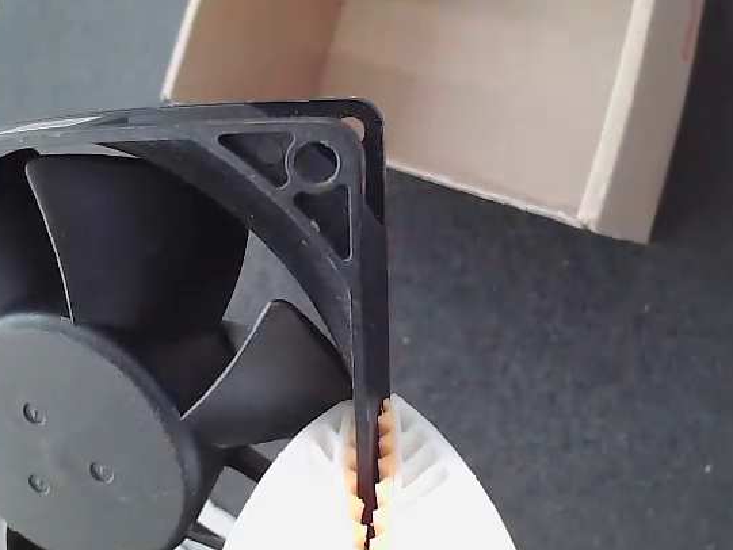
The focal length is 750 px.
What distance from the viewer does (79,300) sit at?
0.13 metres

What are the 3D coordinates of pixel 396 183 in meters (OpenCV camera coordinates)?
(0.013, -0.039, 0.321)

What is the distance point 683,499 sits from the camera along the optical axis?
0.25 metres

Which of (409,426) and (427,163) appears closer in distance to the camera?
(409,426)

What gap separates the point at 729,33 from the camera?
0.24 meters

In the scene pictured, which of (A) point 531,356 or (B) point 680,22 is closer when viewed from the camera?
(B) point 680,22

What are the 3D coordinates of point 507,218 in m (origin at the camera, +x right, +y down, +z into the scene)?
(0.056, -0.023, 0.293)

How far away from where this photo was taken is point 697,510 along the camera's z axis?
0.25 meters

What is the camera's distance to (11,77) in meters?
0.50

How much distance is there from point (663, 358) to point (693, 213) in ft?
0.18

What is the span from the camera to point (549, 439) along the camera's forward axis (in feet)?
0.93

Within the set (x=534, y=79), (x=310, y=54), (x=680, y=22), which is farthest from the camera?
(x=310, y=54)

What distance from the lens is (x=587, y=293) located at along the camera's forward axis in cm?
27.5

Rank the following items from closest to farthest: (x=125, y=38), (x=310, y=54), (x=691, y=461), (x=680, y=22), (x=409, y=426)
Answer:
1. (x=409, y=426)
2. (x=680, y=22)
3. (x=691, y=461)
4. (x=310, y=54)
5. (x=125, y=38)

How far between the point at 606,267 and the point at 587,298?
0.01m

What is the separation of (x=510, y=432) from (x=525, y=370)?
0.087ft

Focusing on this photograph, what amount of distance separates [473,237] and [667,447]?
116mm

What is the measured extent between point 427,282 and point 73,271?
203mm

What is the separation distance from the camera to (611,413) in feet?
0.88

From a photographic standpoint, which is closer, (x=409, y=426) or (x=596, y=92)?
(x=409, y=426)

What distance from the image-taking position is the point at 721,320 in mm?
246

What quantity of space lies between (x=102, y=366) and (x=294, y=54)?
0.22 metres

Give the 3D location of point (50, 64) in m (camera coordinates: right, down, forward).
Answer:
(-0.224, -0.152, 0.468)
